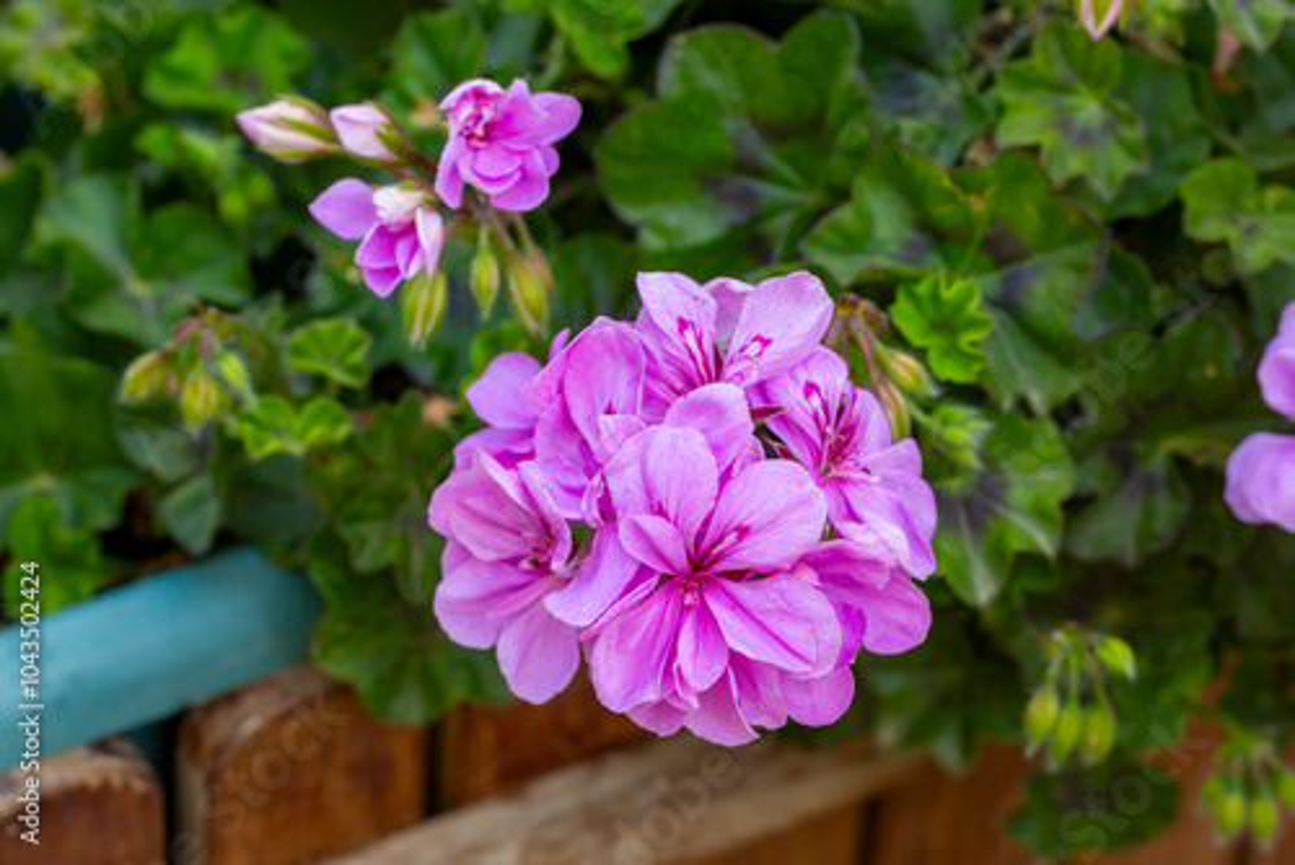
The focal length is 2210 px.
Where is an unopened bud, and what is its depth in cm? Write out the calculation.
Position in the image: (288, 130)
Edges: (239, 120), (335, 138)
Apparent size = sqrt((335 - 239)**2 + (138 - 120)**2) = 98 px
Physical size ~ 2.0 cm
Distance from the camera = focal length * physical size / apparent size = 2210 * 2.0 / 98 = 45.1 cm
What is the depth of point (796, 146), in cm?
53.1
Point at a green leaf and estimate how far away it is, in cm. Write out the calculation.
Position in the image: (739, 143)
Edges: (641, 231), (858, 40)
Apparent size = sqrt((858 - 641)**2 + (231 - 40)**2) = 289 px
Physical size ~ 7.0 cm
Distance from the camera = focal length * physical size / apparent size = 2210 * 7.0 / 289 = 53.5 cm
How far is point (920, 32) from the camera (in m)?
0.541
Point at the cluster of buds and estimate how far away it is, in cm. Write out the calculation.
Position in the image: (433, 190)
Edges: (242, 128), (524, 221)
Apparent size = sqrt((524 - 242)**2 + (221 - 128)**2) = 297 px
Physical size ~ 5.8 cm
Distance from the camera = focal length * physical size / apparent size = 2210 * 5.8 / 297 = 43.2 cm
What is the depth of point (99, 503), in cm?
56.4
